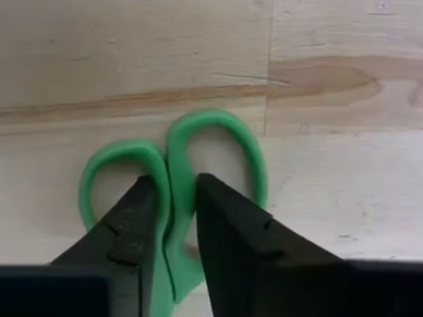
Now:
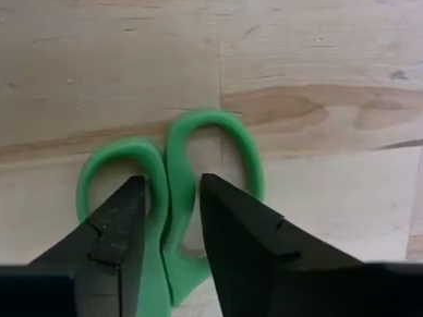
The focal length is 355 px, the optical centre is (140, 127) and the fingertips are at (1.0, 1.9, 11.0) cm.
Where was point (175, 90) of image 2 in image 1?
[221, 55]
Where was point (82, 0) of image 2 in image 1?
out of view
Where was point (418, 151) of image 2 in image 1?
out of view
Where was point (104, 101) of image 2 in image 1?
[146, 63]
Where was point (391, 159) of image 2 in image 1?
out of view
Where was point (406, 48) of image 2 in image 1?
out of view
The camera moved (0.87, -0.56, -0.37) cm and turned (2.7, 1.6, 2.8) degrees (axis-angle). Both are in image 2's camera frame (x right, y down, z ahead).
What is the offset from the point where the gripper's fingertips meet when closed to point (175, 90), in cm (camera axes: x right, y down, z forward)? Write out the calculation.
In image 1: (221, 55)
Lens distortion: small
Without the rotation = (221, 55) rotated by (-2.7, -1.6, -2.8) degrees = (207, 69)
Disparity in x = 207 - 175 = 32 px
Pixels from centre = 207 - 140 = 67 px
Depth = (focal length * move right - pixels from centre * move ahead) / disparity = (355 * 0.87 - 67 * (-0.37)) / 32 = (308.85 - (-24.79)) / 32 = 333.64 / 32 = 10.4 cm
Right of the camera = (x - centre x) * depth / focal length = (175 - 140) * 10.4 / 355 = 1.0 cm
Down from the camera = (y - centre y) * depth / focal length = (90 - 127) * 10.4 / 355 = -1.1 cm
From the fingertips = (right, down, depth) - fingertips = (1.0, -1.1, 10.4) - (1.0, 1.9, 11.0) = (0.0, -3.0, -0.6) cm
Between the fingers? no
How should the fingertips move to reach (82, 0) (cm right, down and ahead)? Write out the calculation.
In image 1: out of view, so can't triangulate
Depth: about 9.4 cm
Right of the camera = (x - centre x) * depth / focal length = (82 - 140) * 9.4 / 355 = -1.5 cm
Down from the camera = (y - centre y) * depth / focal length = (0 - 127) * 9.4 / 355 = -3.4 cm
From the fingertips = (right, down, depth) - fingertips = (-1.5, -3.4, 9.4) - (1.0, 1.9, 11.0) = (-2.5, -5.3, -1.6) cm
Between the fingers? no
